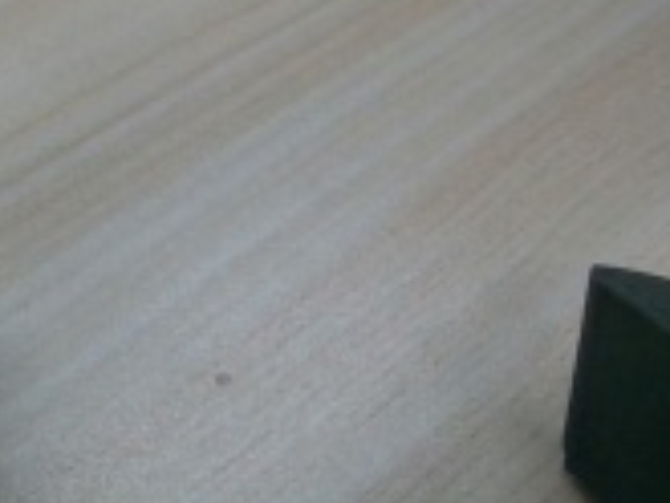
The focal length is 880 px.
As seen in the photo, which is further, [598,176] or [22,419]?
[598,176]

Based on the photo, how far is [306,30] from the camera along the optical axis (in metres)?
0.14

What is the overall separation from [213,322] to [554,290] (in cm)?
4.4

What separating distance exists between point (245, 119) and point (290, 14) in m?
0.02

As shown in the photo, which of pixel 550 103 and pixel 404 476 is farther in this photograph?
pixel 550 103

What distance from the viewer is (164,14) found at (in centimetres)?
13.3

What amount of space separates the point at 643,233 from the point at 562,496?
0.04 m

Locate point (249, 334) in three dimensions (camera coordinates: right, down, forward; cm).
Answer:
(-1.1, 1.0, 10.8)

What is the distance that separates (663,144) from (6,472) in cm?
10.0

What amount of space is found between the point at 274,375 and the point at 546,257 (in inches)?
1.57

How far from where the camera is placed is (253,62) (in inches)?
5.14

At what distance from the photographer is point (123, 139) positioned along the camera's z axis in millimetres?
120

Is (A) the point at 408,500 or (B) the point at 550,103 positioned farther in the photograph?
(B) the point at 550,103

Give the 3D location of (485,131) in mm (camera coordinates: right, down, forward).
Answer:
(21, -17, 130)

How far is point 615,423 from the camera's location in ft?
0.29

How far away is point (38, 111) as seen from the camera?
0.12m

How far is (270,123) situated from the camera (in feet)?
0.41

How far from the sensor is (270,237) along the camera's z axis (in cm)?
11.6

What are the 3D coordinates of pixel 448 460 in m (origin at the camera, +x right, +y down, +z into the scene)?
(0.012, 0.024, 0.104)

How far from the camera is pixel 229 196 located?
11.8 cm

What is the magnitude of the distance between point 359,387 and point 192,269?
0.03 meters
